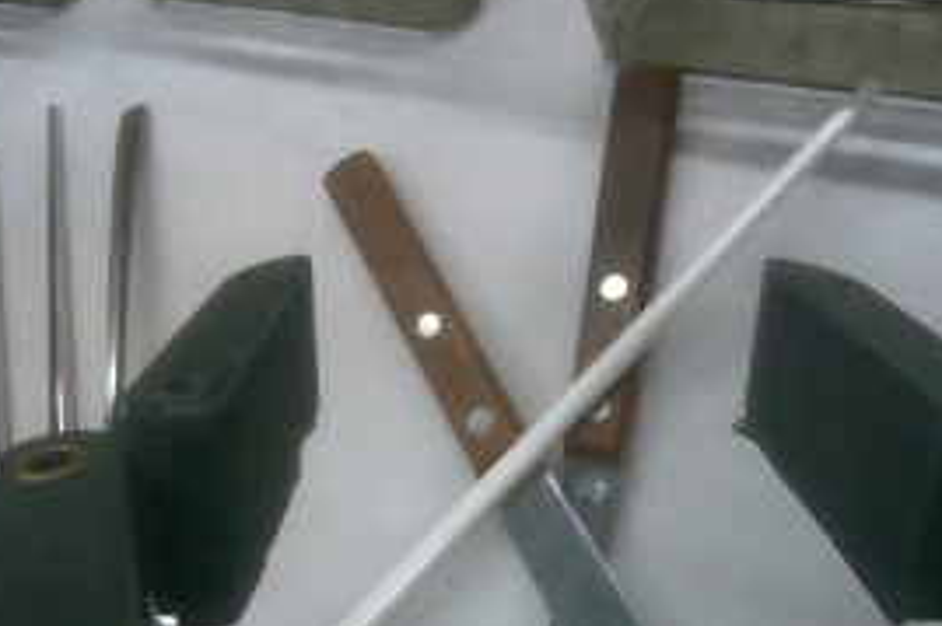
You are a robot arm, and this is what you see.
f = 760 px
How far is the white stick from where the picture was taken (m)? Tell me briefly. Maybe 0.158 metres.
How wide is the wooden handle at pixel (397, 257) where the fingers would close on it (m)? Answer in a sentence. That'd be about 0.015 metres.
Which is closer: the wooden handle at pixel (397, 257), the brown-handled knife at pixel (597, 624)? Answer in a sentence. The brown-handled knife is nearer the lens.
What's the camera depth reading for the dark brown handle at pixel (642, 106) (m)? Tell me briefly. About 0.186 metres from the camera.
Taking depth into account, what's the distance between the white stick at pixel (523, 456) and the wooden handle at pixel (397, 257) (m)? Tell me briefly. Looks like 0.061 metres.
